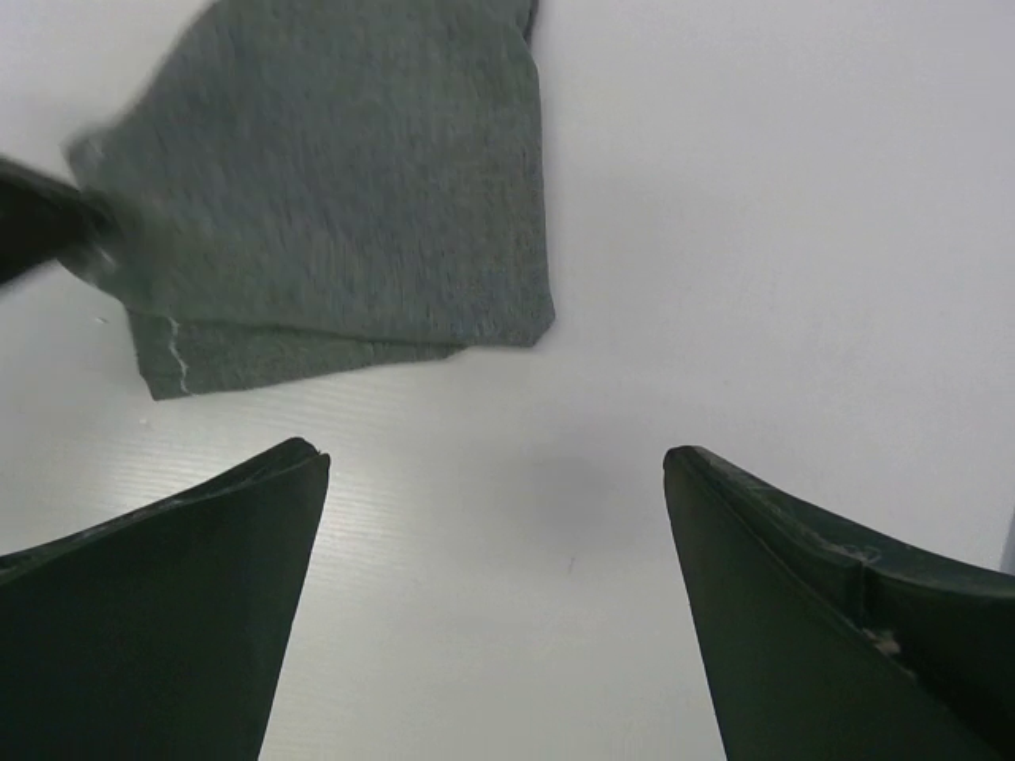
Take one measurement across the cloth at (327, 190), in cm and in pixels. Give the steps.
Physical size ≈ 22.5 cm
Edges: (108, 204), (541, 177)
Size in the image = √((541 − 108)² + (204 − 177)²) = 434 px
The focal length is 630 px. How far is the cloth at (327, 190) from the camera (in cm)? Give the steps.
Depth = focal length × physical size ÷ size in the image = 630 × 22.5 ÷ 434 = 32.7 cm
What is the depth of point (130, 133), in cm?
31.2
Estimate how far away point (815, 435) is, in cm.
41.2
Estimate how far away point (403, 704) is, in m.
0.381
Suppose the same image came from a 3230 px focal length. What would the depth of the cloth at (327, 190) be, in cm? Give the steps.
Depth = focal length × physical size ÷ size in the image = 3230 × 22.5 ÷ 434 = 167.5 cm
